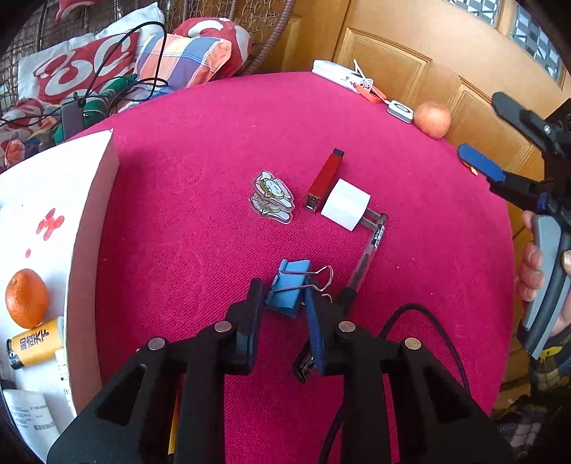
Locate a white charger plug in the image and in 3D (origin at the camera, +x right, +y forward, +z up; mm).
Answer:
(343, 205), at (43, 152, 21)

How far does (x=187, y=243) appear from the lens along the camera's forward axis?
5.37 inches

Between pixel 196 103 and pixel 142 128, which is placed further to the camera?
pixel 196 103

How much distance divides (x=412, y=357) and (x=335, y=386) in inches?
2.52

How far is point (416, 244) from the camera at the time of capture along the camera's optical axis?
0.173 metres

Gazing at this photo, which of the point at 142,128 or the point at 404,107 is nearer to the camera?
the point at 142,128

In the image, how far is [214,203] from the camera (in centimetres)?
15.9

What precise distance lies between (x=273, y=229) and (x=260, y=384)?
0.103m

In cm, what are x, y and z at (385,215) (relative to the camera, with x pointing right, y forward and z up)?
(8.9, 17.4, 1.6)

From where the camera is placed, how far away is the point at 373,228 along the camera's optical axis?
0.555 ft

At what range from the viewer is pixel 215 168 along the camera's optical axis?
0.182 m

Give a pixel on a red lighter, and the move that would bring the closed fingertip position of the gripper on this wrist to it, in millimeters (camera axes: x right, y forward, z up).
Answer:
(325,179), offset (35, 42, 79)

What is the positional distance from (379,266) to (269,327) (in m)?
0.092

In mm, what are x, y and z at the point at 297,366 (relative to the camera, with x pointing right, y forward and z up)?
(8, 103, -71)

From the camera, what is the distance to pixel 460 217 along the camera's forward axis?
8.52 inches

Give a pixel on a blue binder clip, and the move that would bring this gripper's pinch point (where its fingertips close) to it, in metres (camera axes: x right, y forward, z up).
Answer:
(290, 287), offset (0.005, -0.009, 0.005)

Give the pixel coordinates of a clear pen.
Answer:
[368, 256]

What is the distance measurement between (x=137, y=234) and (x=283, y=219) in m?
0.109

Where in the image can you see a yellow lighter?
(34, 343)

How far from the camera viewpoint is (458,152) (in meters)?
0.340

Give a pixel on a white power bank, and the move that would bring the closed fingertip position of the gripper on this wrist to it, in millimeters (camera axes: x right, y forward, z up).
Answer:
(342, 75), offset (141, 279, 410)

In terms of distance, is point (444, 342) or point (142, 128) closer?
point (444, 342)

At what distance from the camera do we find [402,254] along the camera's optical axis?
0.164 metres
